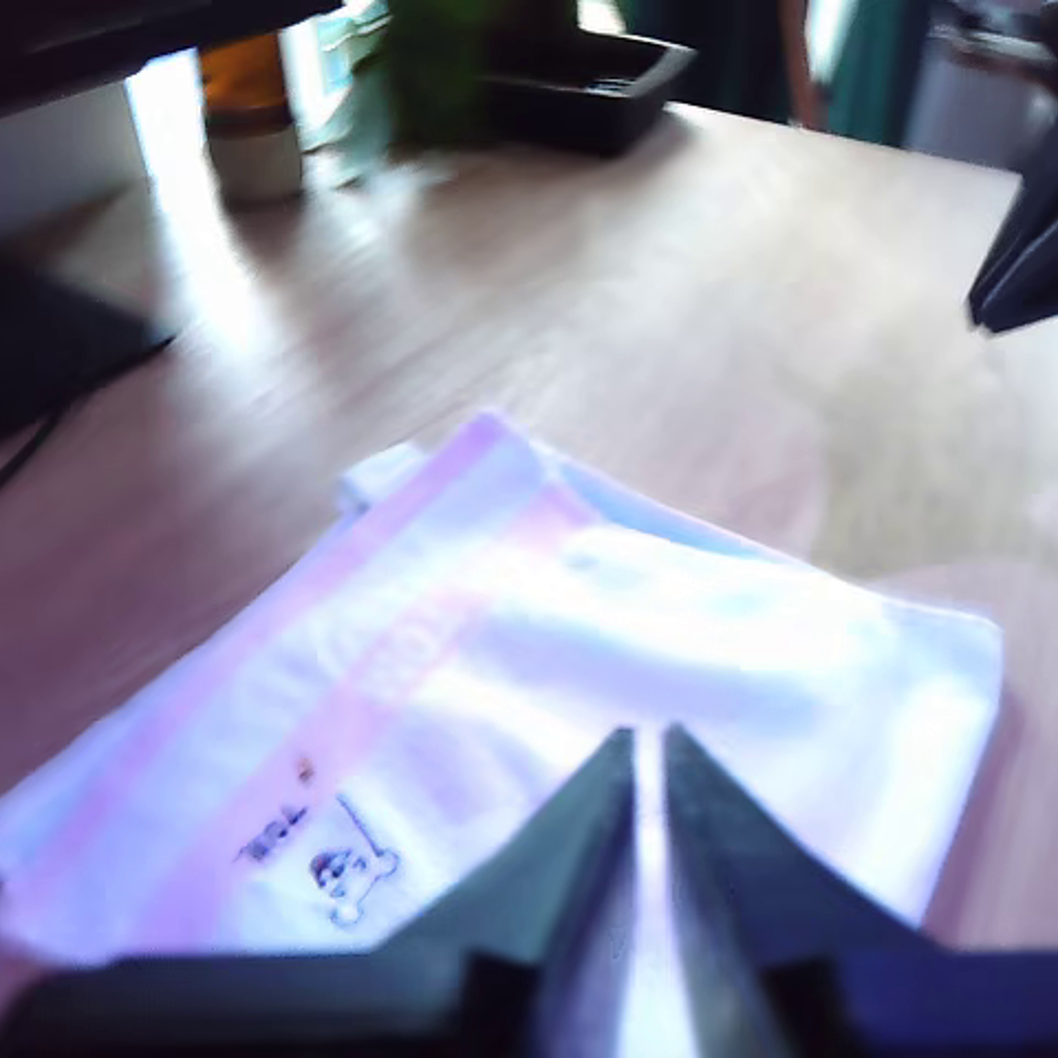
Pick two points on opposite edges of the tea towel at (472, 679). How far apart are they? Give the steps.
Physical size ≈ 29.4 cm
Edges: (132, 696), (1002, 655)
Size in pixels = sqrt((1002 - 132)^2 + (696 - 655)^2) = 871 px
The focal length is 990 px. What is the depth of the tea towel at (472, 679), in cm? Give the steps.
Depth = focal length * physical size / size in pixels = 990 * 29.4 / 871 = 33.4 cm
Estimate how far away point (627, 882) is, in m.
0.115
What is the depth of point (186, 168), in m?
0.654
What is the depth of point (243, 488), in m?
0.410
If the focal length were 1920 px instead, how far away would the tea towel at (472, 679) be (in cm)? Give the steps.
Depth = focal length * physical size / size in pixels = 1920 * 29.4 / 871 = 64.8 cm
